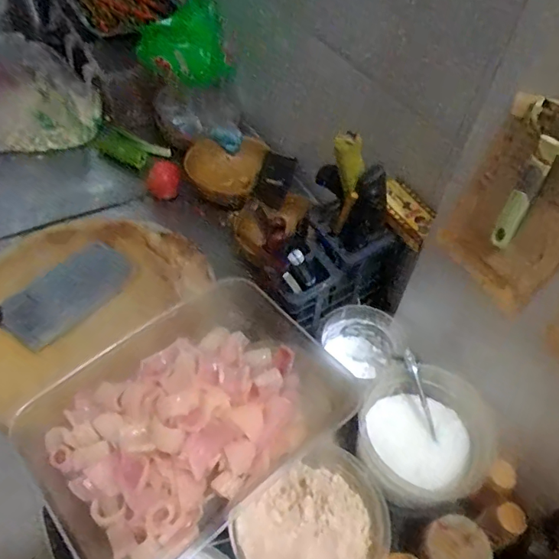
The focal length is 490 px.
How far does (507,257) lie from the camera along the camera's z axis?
0.544 meters

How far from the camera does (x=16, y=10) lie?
965mm

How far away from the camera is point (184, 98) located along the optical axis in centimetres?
107.3

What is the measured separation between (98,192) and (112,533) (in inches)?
29.35

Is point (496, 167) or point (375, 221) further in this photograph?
point (375, 221)

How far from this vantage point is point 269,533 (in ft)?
1.908

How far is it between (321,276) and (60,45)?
83.9 centimetres

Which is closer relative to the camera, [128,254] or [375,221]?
[375,221]

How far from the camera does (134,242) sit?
3.341ft

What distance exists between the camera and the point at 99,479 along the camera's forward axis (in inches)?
22.70

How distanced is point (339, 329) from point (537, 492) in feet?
1.152

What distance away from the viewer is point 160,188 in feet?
3.361

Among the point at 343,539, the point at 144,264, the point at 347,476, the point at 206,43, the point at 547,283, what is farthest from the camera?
the point at 206,43

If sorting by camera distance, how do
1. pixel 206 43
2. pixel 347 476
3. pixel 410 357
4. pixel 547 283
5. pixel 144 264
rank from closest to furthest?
1. pixel 547 283
2. pixel 347 476
3. pixel 410 357
4. pixel 144 264
5. pixel 206 43

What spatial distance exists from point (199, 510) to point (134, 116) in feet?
2.951

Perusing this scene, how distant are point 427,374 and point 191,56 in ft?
2.530

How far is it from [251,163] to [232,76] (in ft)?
0.620

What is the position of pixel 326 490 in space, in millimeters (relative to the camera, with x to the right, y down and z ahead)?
(56, 253, 593)

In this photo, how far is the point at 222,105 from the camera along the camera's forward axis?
3.476 ft

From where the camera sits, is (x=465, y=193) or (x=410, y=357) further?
(x=410, y=357)

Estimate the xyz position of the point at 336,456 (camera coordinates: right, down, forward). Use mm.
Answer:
(73, 230, 640)

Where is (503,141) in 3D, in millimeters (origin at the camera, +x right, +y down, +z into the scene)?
(225, -138, 494)

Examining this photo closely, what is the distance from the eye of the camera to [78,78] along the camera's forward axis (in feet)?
3.774
